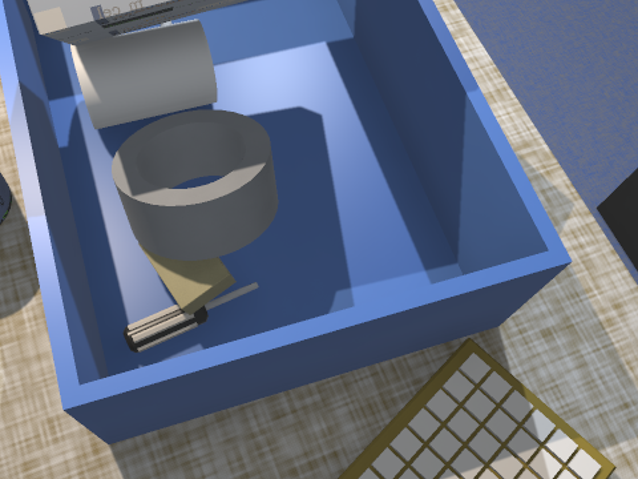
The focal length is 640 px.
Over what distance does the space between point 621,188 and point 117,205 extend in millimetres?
1399

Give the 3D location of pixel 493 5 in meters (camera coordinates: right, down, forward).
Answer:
(0.514, -0.688, 1.976)

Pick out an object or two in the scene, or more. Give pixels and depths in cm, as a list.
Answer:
- mug (145, 73): 49.2 cm

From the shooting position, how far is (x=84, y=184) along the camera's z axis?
51.0 cm

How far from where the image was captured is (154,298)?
0.47 m

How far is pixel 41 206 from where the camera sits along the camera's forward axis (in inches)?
14.53

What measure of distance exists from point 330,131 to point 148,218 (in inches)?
8.13

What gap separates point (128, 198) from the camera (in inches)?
16.07

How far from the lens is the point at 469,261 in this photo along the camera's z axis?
1.617 feet

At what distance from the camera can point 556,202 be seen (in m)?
0.55

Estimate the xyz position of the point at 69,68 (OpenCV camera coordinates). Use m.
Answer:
(-0.219, -0.150, 0.559)

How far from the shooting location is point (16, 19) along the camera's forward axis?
0.48 m

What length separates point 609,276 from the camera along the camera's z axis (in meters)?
0.53
